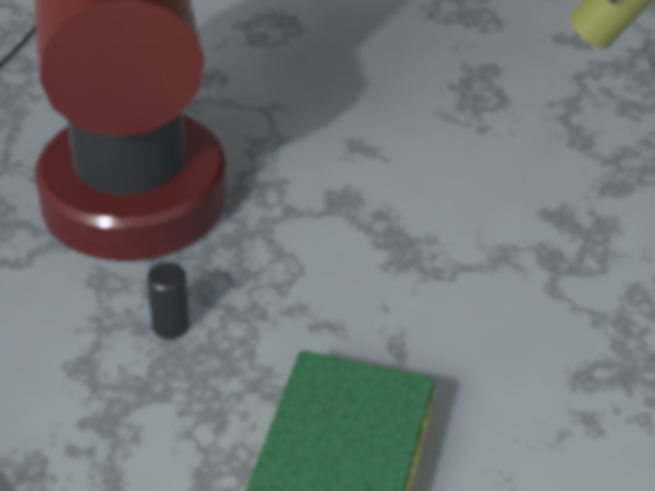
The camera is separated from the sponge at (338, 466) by twenty-seven inches.
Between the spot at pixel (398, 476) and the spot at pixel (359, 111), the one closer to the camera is the spot at pixel (398, 476).
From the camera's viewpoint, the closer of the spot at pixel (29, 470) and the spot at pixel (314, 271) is the spot at pixel (29, 470).
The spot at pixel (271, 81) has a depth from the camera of thirty-eight inches.
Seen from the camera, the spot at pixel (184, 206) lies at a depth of thirty-two inches.
